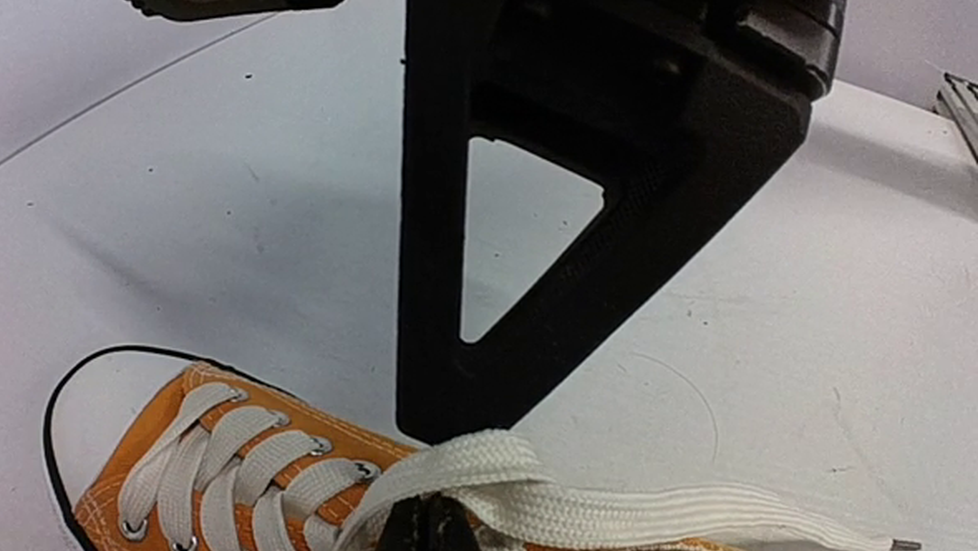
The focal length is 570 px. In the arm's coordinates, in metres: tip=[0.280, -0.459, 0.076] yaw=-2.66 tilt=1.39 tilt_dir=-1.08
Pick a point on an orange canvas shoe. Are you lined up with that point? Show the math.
Orange canvas shoe: pixel (221, 505)
Going straight down, the gripper lands at: (435, 507)
Error right in the image ≈ -0.051 m
Error up in the image ≈ 0.009 m
Image right, in the arm's axes = (cos(yaw), sin(yaw)) = (cos(-2.66), sin(-2.66)) = (-0.886, -0.463)
Image up, in the arm's axes = (-sin(yaw), cos(yaw)) = (0.463, -0.886)
Move = error right × image right + error up × image up = -0.051 × (-0.886, -0.463) + 0.009 × (0.463, -0.886) = (0.049, 0.016) m
New position = tip + move = (0.280, -0.459) + (0.049, 0.016) = (0.329, -0.443) m
Length of the move = √(0.049² + 0.016²) = 0.052 m
Lined up (within 0.02 m)? 0.052 ≥ 0.02, so no
